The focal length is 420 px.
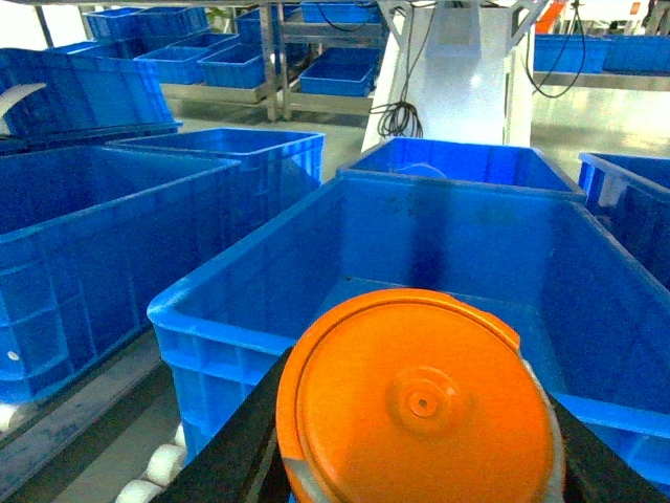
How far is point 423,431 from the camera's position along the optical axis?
0.205 ft

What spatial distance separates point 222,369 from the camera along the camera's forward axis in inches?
9.49

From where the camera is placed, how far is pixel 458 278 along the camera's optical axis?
623mm

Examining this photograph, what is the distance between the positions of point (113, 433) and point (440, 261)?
0.457 metres

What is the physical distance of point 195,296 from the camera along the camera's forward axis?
28.0 centimetres

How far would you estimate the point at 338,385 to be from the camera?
2.60 inches

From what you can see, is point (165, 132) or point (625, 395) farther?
point (165, 132)

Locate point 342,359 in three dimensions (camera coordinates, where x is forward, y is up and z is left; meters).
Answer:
(0.068, -0.016, 0.000)

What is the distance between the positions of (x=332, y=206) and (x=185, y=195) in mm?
198

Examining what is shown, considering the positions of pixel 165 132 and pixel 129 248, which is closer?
pixel 129 248

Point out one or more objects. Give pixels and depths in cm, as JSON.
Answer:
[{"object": "large blue container", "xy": [208, 300], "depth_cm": 29.6}, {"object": "orange cap", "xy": [419, 403], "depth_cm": 6.4}]

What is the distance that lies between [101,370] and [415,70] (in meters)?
1.125

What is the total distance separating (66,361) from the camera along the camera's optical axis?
0.416 metres

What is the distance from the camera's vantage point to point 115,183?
0.783 m

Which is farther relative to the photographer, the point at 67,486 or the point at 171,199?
the point at 171,199

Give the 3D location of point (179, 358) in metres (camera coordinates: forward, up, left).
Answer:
(0.250, -0.059, 0.097)

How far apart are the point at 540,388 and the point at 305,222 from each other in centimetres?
41.5

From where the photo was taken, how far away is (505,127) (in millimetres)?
1242
